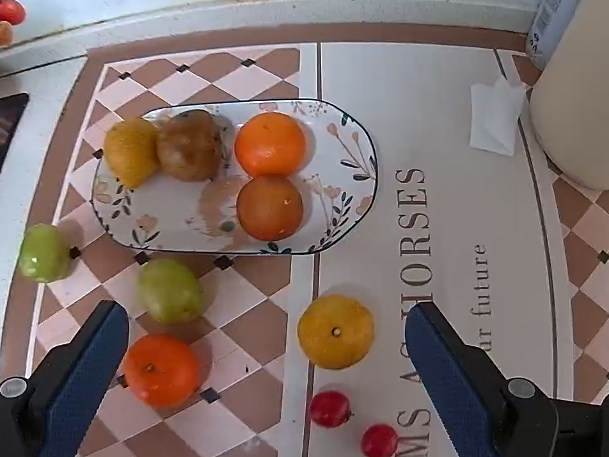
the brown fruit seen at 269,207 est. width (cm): 5.3
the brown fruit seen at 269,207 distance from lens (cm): 30.5
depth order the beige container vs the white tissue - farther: white tissue
